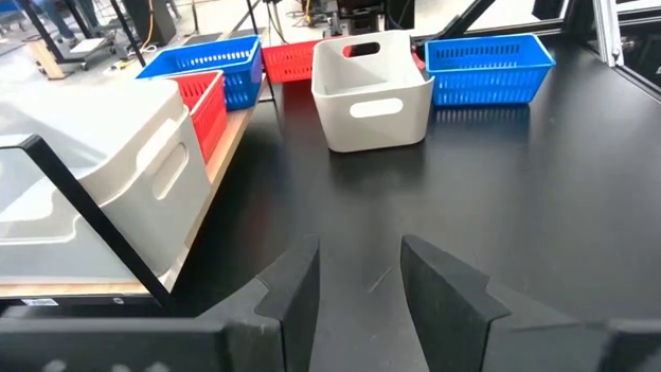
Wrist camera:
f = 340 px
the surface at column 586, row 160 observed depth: 0.359 m
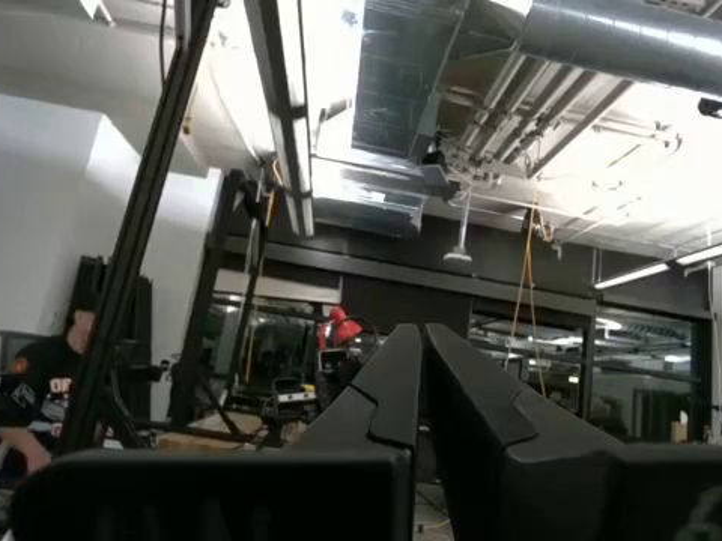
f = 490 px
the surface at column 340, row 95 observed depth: 3.063 m
